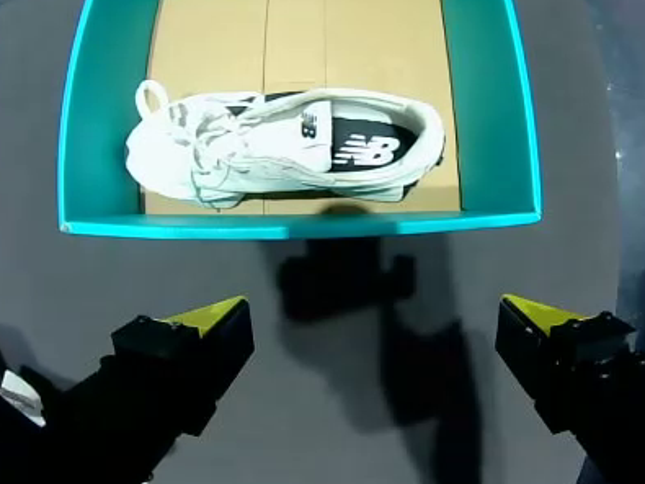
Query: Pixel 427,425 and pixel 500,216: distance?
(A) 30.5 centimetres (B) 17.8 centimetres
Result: (A) 30.5 centimetres
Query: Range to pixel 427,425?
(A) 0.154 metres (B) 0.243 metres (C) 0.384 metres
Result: (C) 0.384 metres
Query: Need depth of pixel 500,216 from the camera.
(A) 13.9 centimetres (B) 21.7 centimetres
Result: (B) 21.7 centimetres
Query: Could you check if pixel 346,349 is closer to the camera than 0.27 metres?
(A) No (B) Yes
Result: (A) No
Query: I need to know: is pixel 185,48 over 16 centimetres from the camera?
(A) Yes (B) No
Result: (A) Yes
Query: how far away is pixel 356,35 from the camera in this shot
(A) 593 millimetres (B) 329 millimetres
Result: (B) 329 millimetres
